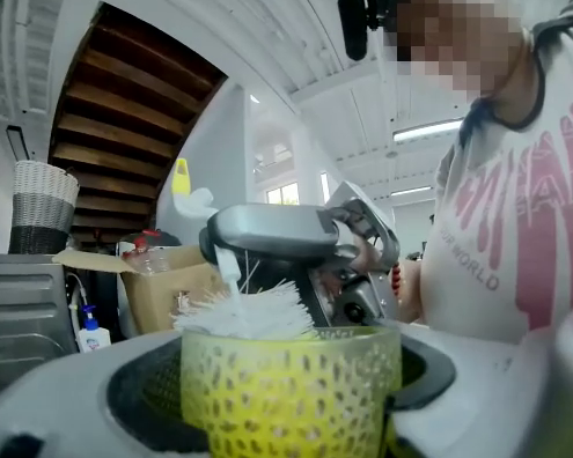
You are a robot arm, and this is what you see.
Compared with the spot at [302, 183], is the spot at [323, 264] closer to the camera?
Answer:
Yes
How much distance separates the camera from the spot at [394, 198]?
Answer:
Roughly 3.62 m.
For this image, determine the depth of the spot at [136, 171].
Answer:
Looks like 1.48 m.
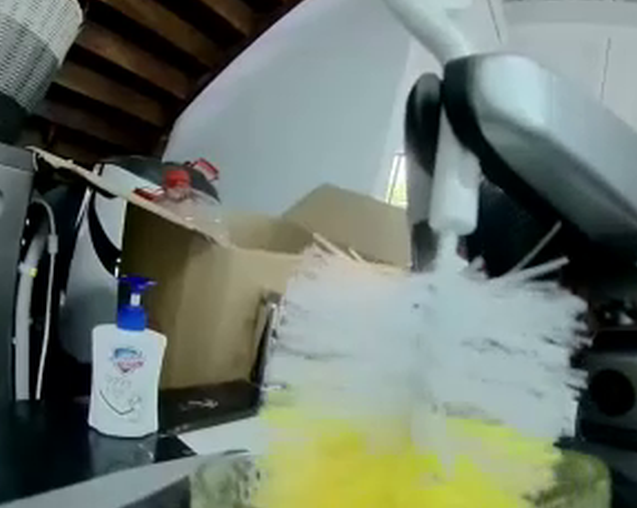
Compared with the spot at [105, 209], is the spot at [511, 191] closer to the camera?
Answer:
Yes
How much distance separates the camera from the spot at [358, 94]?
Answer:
Roughly 1.44 m.
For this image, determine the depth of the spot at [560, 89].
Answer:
Looks like 0.06 m.
